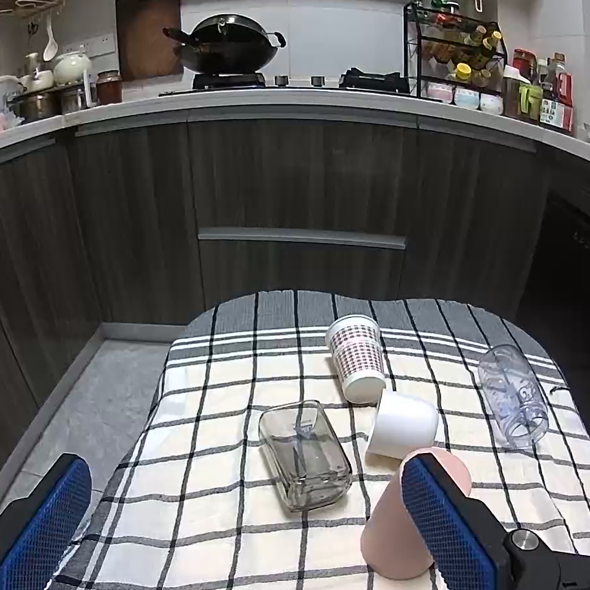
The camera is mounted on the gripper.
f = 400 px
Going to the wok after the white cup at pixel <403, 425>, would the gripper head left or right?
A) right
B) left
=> B
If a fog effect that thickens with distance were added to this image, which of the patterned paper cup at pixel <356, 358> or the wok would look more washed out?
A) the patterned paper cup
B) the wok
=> B
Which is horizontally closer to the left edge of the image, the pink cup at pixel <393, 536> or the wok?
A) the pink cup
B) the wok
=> B
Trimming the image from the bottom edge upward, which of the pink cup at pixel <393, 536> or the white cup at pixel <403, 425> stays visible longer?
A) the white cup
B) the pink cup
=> A
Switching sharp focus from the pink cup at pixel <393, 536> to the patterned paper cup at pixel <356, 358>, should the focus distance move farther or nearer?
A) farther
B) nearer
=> A
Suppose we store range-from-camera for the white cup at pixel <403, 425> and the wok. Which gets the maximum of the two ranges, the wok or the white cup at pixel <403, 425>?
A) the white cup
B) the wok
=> B
